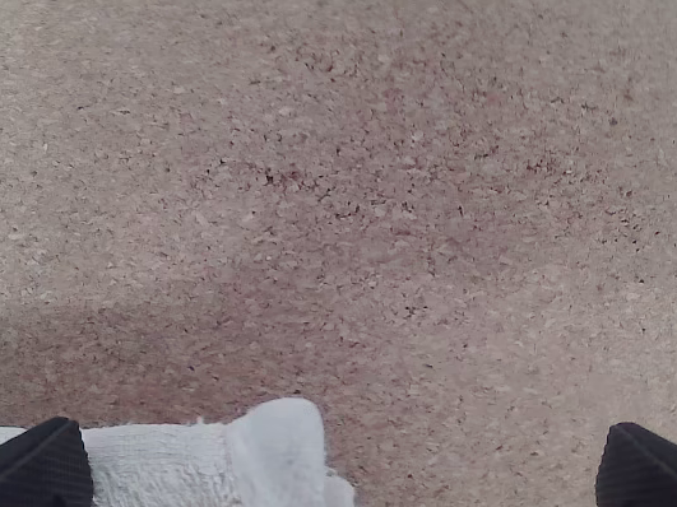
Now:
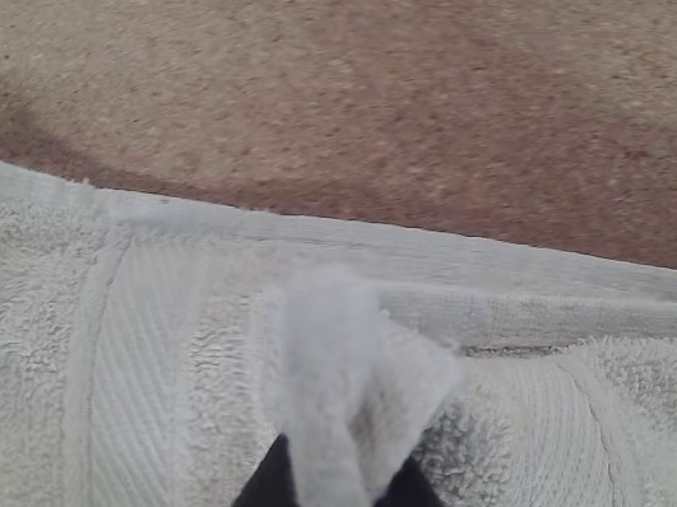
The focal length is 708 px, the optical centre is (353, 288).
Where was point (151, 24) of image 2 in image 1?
out of view
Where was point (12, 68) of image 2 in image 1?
out of view
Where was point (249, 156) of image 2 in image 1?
out of view
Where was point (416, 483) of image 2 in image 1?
on the gripper
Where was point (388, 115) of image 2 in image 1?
out of view
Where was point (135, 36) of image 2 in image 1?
out of view
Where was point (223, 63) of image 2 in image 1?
out of view
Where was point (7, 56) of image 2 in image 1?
out of view
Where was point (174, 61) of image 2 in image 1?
out of view
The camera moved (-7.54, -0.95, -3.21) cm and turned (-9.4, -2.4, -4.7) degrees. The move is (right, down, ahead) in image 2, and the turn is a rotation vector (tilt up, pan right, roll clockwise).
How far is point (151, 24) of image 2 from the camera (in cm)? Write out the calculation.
In image 1: out of view, so can't triangulate
Depth by eye ≈ 15.0 cm
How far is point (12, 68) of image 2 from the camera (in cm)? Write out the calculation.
In image 1: out of view, so can't triangulate
Depth by eye ≈ 15.1 cm
